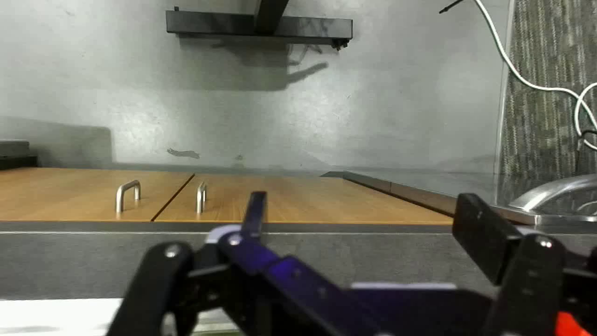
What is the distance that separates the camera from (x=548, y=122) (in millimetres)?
1415

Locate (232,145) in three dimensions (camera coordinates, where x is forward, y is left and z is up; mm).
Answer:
(1157, 229, 78)

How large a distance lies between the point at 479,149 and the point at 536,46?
0.487 metres

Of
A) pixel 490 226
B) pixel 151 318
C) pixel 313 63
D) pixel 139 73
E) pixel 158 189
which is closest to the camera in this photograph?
pixel 151 318

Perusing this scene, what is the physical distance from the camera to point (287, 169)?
1202 mm

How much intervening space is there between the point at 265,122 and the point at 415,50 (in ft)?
2.032

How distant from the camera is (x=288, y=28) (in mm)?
1078

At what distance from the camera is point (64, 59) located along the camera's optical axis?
3.407ft

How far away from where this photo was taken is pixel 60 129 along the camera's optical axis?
3.445ft

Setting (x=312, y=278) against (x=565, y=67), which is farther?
(x=565, y=67)

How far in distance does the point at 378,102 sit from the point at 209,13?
64.0 cm

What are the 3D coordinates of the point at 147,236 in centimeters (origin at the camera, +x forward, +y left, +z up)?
(29.4, 13.1, -5.8)

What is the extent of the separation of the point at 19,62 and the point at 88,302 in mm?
1067

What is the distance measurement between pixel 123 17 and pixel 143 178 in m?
0.575

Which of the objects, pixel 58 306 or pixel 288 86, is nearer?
pixel 58 306

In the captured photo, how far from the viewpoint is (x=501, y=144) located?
137.4cm

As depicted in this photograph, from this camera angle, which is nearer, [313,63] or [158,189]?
[158,189]

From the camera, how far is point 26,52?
1.018 metres

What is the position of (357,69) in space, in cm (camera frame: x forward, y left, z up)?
(122.4, -20.7, 35.6)

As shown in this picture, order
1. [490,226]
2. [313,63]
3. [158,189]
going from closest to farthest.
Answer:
[490,226] < [158,189] < [313,63]

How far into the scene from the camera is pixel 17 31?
100.9 centimetres

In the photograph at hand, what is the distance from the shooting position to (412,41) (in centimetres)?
125.9

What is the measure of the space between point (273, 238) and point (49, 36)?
3.655 feet
